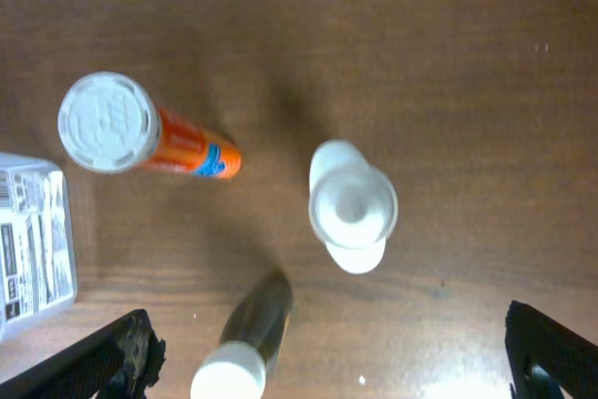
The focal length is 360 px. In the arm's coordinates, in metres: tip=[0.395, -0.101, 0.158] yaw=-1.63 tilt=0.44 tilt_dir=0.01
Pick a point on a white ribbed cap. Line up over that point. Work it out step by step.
White ribbed cap: pixel (353, 195)
Going straight down, the gripper lands at: (323, 250)
Gap right in the image ≈ 0.013 m
Gap up in the image ≈ 0.037 m
Image right, in the arm's axes = (cos(yaw), sin(yaw)) = (cos(-1.63), sin(-1.63)) = (-0.059, -0.998)
Image up, in the arm's axes = (-sin(yaw), cos(yaw)) = (0.998, -0.059)
Move = gap right × image right + gap up × image up = 0.013 × (-0.059, -0.998) + 0.037 × (0.998, -0.059) = (0.036, -0.015) m
Target = tip + move = (0.395, -0.101) + (0.036, -0.015) = (0.431, -0.116) m
Distance to move = √(0.036² + (-0.015)²) = 0.039 m
Lined up already (within 0.02 m)? 0.039 ≥ 0.02, so no
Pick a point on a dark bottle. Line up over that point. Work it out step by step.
Dark bottle: pixel (237, 366)
Going straight down, the gripper lands at: (323, 250)
Gap right in the image ≈ -0.034 m
Gap up in the image ≈ -0.036 m
Image right, in the arm's axes = (cos(yaw), sin(yaw)) = (cos(-1.63), sin(-1.63)) = (-0.059, -0.998)
Image up, in the arm's axes = (-sin(yaw), cos(yaw)) = (0.998, -0.059)
Move = gap right × image right + gap up × image up = -0.034 × (-0.059, -0.998) + (-0.036) × (0.998, -0.059) = (-0.034, 0.036) m
Target = tip + move = (0.395, -0.101) + (-0.034, 0.036) = (0.361, -0.065) m
Distance to move = √((-0.034)² + 0.036²) = 0.050 m
Lined up already (within 0.02 m)? 0.050 ≥ 0.02, so no
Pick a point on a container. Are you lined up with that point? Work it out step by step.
Container: pixel (19, 249)
Going straight down, the gripper lands at: (323, 250)
Gap right in the image ≈ -0.180 m
Gap up in the image ≈ 0.005 m
Image right, in the arm's axes = (cos(yaw), sin(yaw)) = (cos(-1.63), sin(-1.63)) = (-0.059, -0.998)
Image up, in the arm's axes = (-sin(yaw), cos(yaw)) = (0.998, -0.059)
Move = gap right × image right + gap up × image up = -0.180 × (-0.059, -0.998) + 0.005 × (0.998, -0.059) = (0.016, 0.179) m
Target = tip + move = (0.395, -0.101) + (0.016, 0.179) = (0.411, 0.078) m
Distance to move = √(0.016² + 0.179²) = 0.180 m
Lined up (within 0.02 m)? 0.180 ≥ 0.02, so no
